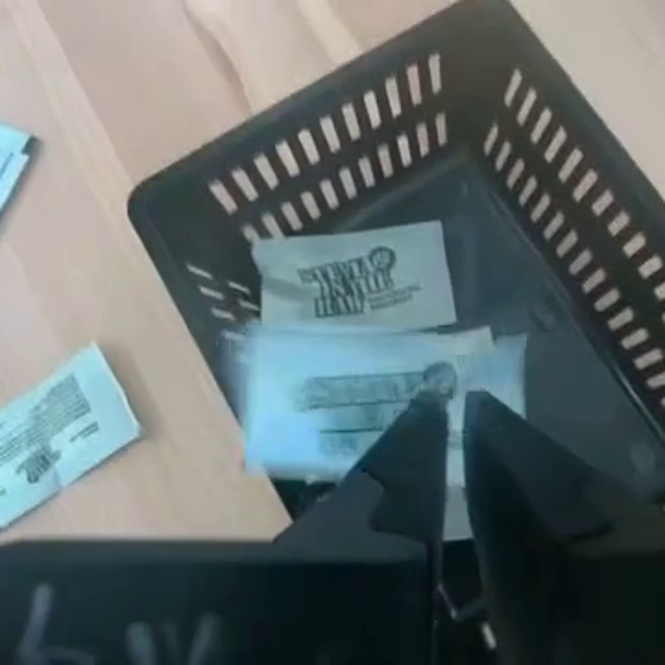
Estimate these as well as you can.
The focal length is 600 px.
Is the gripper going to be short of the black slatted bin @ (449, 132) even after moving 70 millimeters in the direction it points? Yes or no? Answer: Yes
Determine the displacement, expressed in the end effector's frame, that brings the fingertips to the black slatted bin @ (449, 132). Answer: Right: 8 millimeters / up: 48 millimeters / forward: 108 millimeters
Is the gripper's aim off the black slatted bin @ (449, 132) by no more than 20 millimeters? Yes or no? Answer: No
